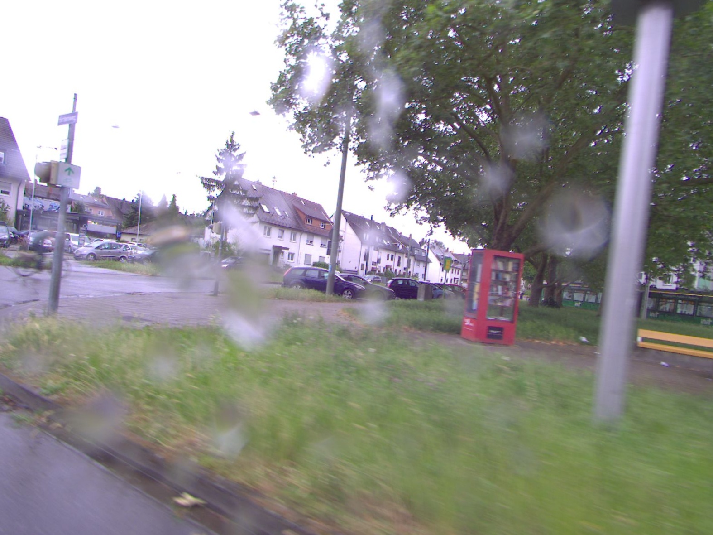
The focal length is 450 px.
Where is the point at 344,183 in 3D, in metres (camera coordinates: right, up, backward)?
(-0.59, 3.85, -21.32)

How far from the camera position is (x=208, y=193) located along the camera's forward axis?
49.3m

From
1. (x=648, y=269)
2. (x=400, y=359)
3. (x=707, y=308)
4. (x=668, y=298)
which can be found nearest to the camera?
(x=648, y=269)

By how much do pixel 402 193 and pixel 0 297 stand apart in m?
17.4

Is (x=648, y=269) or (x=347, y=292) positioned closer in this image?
(x=648, y=269)

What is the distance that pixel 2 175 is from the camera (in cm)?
4627

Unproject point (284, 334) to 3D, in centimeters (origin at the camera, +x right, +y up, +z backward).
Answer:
(-115, -103, -707)

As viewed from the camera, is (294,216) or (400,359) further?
(294,216)

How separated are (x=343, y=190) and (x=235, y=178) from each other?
30.4m

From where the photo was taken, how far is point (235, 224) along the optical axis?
50.0 metres

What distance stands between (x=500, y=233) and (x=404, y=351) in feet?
40.9

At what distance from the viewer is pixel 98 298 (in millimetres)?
12841

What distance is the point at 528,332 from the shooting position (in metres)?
13.0

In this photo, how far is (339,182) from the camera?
21.2 metres

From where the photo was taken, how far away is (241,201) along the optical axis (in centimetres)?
5126

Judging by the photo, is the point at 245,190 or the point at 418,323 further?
the point at 245,190

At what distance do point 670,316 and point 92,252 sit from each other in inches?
1882

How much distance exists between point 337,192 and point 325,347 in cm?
1541

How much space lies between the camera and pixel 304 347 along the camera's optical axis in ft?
21.8

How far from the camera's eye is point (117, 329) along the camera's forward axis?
678 centimetres

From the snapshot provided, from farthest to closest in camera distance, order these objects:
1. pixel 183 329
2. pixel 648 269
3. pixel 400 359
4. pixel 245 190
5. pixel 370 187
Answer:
pixel 245 190 → pixel 370 187 → pixel 183 329 → pixel 400 359 → pixel 648 269

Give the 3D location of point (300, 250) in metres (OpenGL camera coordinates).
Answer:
(-8.30, 2.37, -66.02)

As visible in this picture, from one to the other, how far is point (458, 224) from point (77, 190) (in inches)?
667
